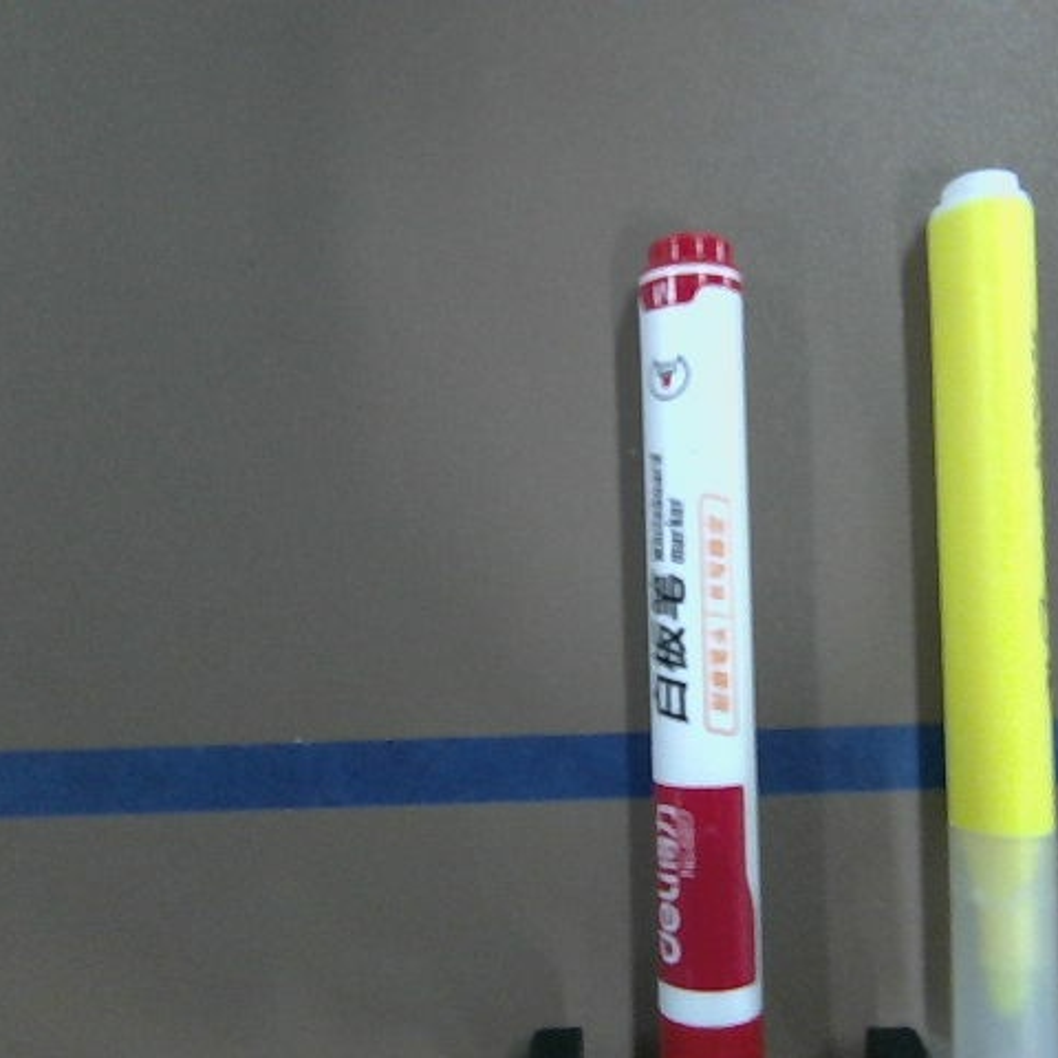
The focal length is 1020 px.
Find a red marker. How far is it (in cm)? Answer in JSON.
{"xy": [691, 303], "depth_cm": 14.6}
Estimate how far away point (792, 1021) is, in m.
0.154
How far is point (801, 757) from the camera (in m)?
0.157
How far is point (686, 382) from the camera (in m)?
0.146
